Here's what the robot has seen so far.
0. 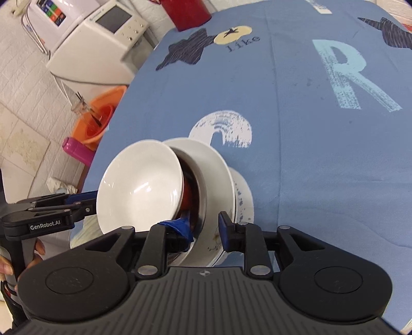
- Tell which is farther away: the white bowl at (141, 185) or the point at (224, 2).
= point at (224, 2)
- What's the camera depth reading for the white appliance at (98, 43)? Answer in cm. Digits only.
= 51.1
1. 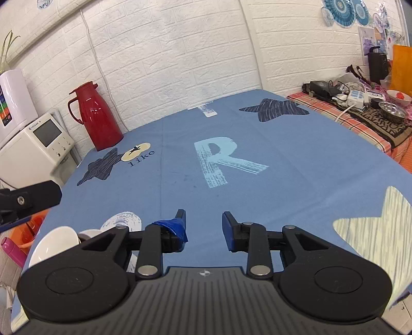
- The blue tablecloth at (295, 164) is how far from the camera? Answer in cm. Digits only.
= 33.1
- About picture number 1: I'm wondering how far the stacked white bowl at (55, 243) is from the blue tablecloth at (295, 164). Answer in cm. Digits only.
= 42.1
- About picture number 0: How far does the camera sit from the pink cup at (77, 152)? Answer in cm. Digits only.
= 59.6
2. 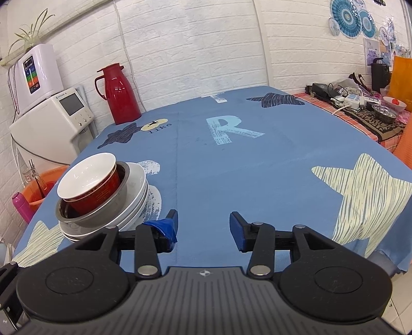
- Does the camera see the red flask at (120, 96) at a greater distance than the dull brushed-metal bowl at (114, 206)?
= yes
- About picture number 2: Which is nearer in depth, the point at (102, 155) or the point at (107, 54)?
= point at (102, 155)
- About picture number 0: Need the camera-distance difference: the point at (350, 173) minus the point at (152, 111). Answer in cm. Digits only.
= -21.3
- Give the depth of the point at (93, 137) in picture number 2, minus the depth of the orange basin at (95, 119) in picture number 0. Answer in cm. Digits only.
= 22.0
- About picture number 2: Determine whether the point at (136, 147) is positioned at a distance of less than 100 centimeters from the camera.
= yes
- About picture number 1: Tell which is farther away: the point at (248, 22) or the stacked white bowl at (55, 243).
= point at (248, 22)
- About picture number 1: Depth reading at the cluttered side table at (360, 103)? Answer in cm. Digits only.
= 59.1
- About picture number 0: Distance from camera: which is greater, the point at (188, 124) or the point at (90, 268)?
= point at (188, 124)
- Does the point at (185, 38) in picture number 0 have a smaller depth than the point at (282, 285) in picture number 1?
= no
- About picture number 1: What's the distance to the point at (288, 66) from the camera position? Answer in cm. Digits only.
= 80.9
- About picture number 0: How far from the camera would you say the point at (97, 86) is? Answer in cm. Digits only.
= 73.0
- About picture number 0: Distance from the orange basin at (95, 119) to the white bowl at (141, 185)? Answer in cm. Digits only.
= 73.3
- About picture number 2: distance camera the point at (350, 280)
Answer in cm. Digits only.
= 4.1
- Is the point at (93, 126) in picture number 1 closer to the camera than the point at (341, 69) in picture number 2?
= yes
